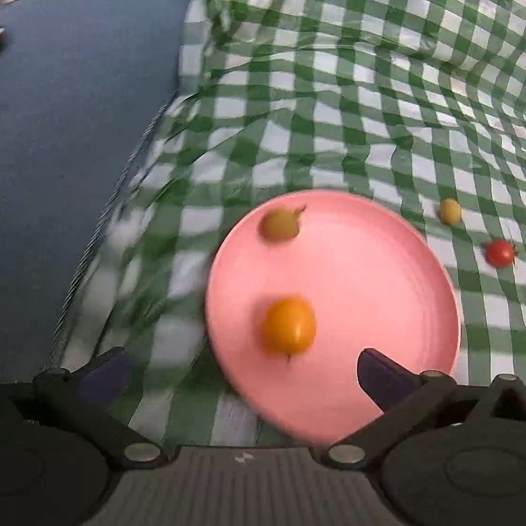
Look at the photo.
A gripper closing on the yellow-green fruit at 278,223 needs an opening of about 32mm.
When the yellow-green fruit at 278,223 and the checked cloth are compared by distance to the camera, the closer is the yellow-green fruit.
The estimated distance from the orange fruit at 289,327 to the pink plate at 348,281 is 79mm.
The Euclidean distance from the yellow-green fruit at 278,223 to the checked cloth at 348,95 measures 257mm.
